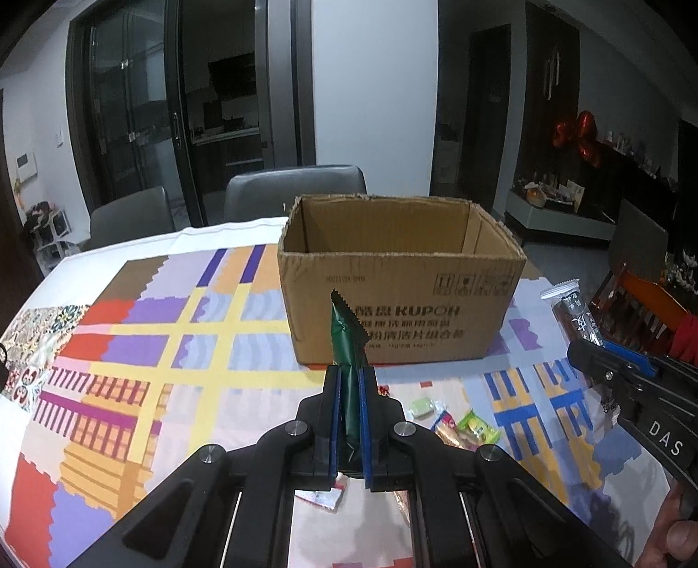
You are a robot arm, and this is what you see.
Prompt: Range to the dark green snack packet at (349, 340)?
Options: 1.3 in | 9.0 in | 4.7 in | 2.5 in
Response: 4.7 in

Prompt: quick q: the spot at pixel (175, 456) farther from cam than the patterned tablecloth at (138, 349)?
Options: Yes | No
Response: No

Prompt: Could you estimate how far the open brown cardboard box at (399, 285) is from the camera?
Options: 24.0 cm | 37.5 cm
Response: 24.0 cm

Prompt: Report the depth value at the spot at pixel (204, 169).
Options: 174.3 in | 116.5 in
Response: 116.5 in

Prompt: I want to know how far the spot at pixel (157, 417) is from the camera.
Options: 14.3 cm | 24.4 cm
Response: 24.4 cm

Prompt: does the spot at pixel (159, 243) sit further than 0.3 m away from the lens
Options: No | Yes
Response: Yes

